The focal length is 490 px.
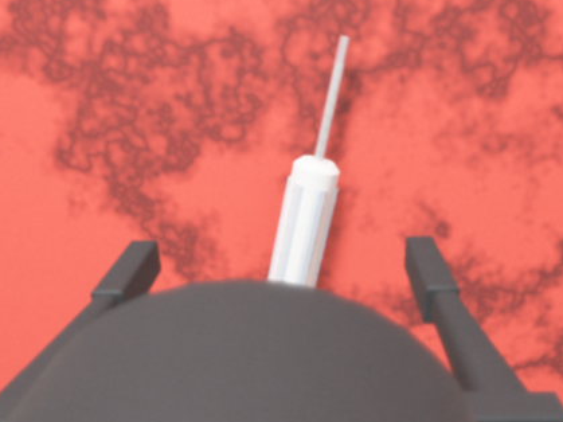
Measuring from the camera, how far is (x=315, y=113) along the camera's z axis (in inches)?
8.55

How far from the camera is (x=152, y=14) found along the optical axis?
0.690 ft

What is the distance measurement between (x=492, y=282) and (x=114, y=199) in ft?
0.611

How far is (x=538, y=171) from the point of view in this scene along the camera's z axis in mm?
217

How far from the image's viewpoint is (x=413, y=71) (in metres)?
0.208

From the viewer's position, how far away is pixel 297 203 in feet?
0.687

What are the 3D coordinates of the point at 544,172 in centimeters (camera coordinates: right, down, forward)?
(12.0, -1.7, 21.7)

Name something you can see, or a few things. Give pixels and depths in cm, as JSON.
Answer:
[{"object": "screwdriver", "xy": [309, 199], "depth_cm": 20.8}]

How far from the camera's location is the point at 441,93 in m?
0.210

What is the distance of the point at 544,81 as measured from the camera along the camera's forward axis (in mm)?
205

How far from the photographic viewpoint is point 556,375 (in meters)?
0.249

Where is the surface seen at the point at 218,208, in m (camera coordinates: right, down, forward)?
(-0.029, -0.001, 0.235)
